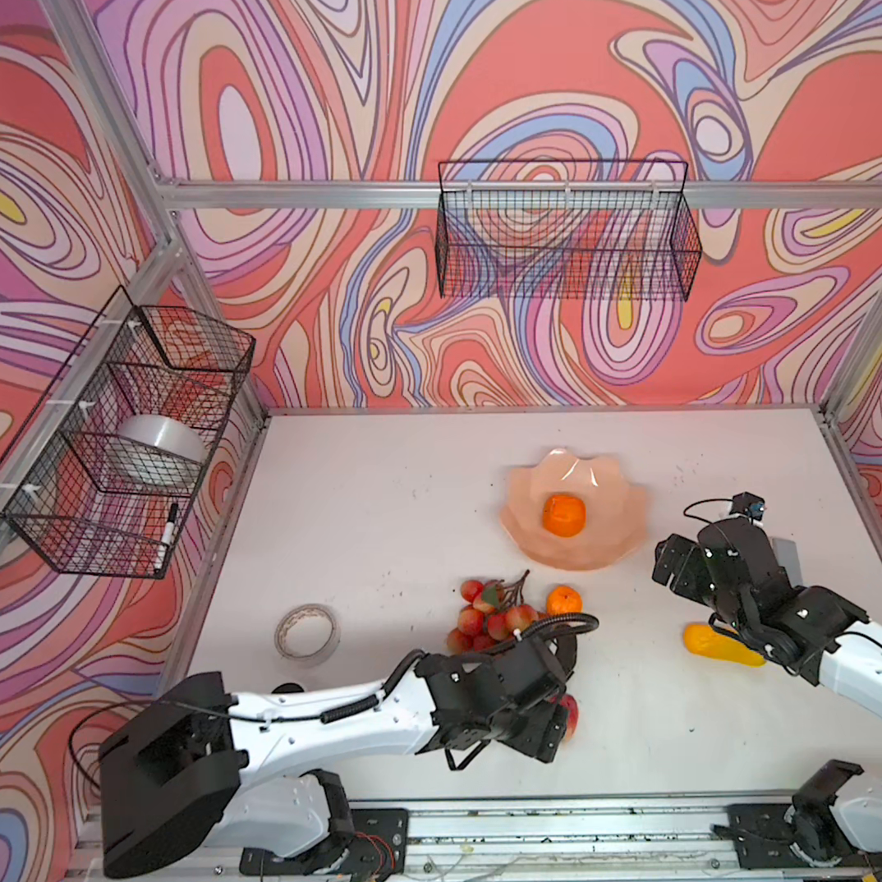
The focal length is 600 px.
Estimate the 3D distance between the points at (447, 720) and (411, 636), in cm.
38.3
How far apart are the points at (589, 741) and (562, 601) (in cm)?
20.0
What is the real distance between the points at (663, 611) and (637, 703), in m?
0.158
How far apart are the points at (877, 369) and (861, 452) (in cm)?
16.7
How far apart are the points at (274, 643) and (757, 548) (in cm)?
69.5
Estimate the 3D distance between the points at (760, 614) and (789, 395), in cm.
81.0
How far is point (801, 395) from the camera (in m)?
1.283
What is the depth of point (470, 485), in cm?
111.4
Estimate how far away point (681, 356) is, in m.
1.183
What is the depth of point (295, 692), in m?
0.490
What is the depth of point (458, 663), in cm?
60.7
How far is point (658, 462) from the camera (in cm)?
114.4
